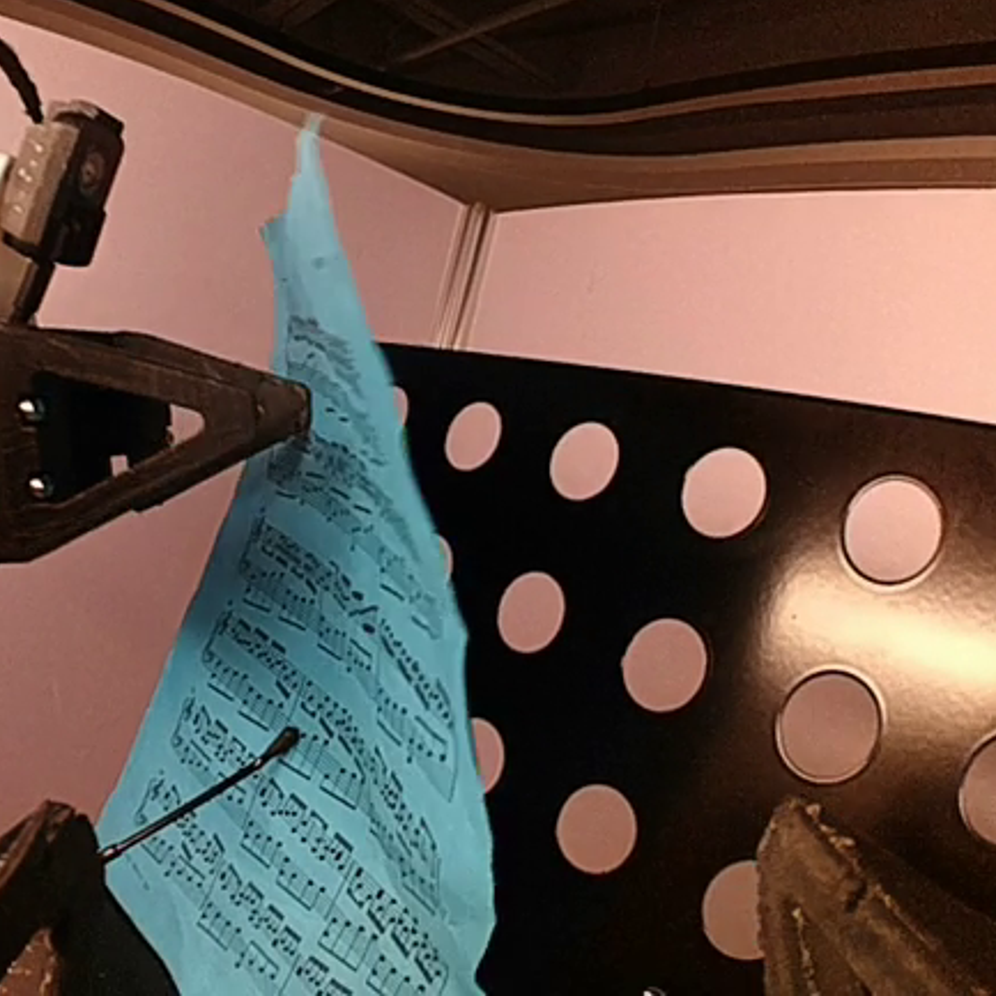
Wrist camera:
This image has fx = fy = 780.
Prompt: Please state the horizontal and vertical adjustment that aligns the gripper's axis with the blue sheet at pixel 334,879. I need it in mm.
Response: Go 27 millimetres left and 124 millimetres down.

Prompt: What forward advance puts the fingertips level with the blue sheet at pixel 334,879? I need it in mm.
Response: Estimated 80 millimetres.

